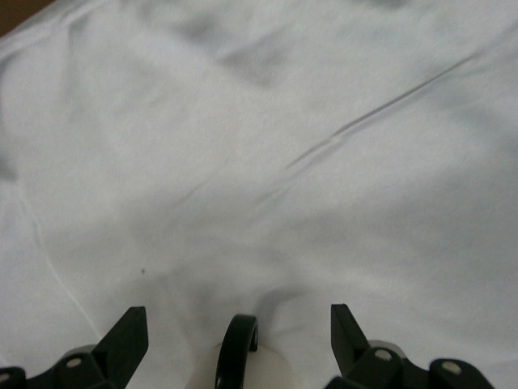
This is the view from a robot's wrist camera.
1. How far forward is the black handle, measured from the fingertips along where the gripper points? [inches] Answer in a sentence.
Measured along the approach axis, the fingertips are short of the black handle by 0.3 inches.
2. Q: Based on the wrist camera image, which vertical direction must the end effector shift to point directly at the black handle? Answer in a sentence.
For the jaws to point directly at the black handle, the camera frame direction is down.
